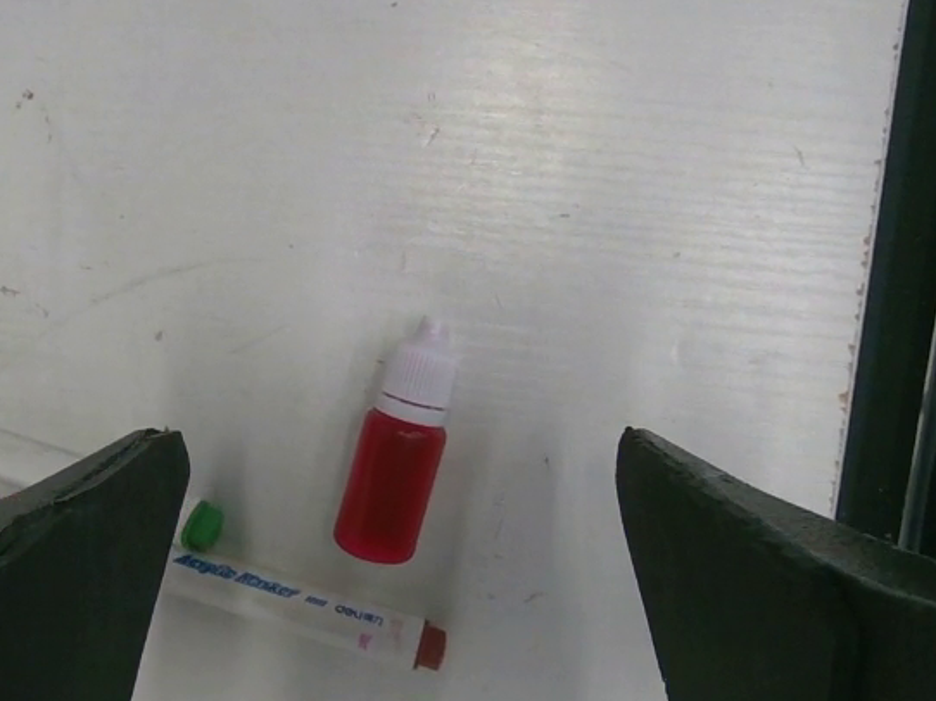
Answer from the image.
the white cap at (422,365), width About 1.6 cm.
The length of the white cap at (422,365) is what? About 2.5 cm.
